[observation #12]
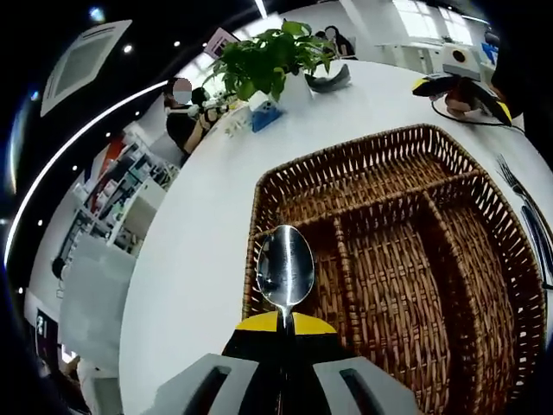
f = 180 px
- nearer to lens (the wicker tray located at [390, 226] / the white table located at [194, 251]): the wicker tray
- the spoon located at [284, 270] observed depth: 119 mm
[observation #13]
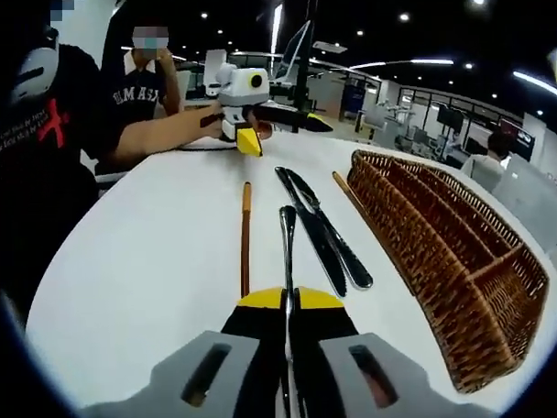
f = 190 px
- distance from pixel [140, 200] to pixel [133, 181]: 66 mm
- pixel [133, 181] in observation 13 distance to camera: 229 mm
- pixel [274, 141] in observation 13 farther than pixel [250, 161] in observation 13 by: 135 mm
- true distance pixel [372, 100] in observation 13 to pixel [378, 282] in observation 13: 5839 mm
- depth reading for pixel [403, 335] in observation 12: 102 mm
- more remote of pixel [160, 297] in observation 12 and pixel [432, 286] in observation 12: pixel [160, 297] in observation 12
